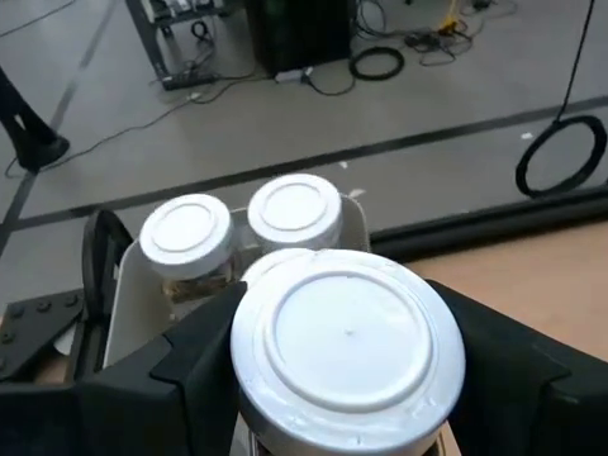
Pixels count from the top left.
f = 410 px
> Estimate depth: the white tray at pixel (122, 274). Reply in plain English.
Estimated at 21.7 cm.
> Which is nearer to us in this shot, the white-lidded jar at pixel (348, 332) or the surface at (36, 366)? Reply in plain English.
Going with the white-lidded jar at pixel (348, 332).
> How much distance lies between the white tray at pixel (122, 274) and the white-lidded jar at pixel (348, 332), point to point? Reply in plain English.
That's roughly 17.3 cm.
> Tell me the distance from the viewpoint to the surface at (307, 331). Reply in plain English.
Depth: 8.2 cm.
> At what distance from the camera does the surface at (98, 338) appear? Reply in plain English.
The depth is 26.5 cm.
